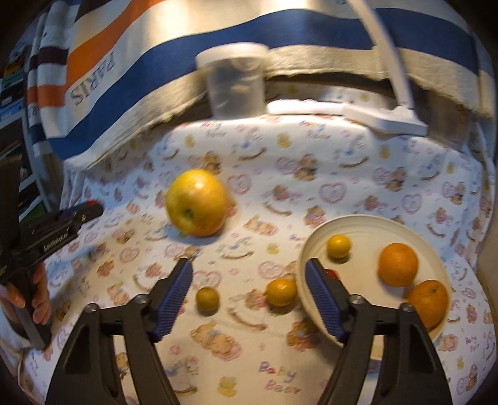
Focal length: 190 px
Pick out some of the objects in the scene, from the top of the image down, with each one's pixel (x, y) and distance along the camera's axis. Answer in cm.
clear plastic container: [233, 73], 20.1 cm
large yellow apple: [197, 202], 22.3 cm
white plate: [368, 235], 22.0 cm
small yellow fruit: [339, 246], 19.3 cm
orange fruit: [398, 264], 13.7 cm
small yellow fruit: [279, 292], 15.7 cm
small yellow fruit: [207, 298], 15.9 cm

